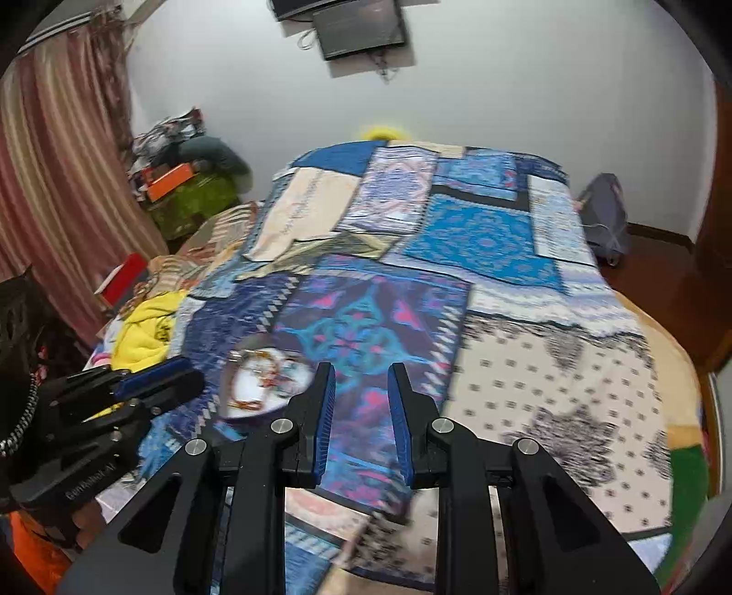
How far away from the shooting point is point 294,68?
1.051m

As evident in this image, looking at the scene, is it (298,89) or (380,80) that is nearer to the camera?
(380,80)

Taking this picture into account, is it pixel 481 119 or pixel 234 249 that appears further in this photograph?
pixel 481 119

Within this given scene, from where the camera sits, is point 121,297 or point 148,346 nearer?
point 148,346

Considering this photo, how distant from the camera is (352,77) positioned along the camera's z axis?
41.15 inches

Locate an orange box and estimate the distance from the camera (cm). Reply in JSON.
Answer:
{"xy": [169, 181], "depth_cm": 119.7}

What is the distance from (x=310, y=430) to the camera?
0.260ft

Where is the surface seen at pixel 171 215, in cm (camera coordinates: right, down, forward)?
(-112.1, -52.6, 138.2)

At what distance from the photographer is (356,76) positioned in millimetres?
1036

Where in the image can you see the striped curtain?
(50,192)

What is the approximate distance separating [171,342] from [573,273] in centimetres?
69.7

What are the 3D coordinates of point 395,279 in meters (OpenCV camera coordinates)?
(0.045, -0.027, 0.324)

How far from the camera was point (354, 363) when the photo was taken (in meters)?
0.263

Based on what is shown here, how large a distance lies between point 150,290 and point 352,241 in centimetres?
80.5

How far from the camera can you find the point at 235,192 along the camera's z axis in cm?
167.9

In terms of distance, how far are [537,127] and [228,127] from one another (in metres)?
1.729

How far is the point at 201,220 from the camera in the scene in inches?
46.29

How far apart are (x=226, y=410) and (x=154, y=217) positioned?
1803 millimetres

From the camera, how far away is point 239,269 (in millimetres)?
501
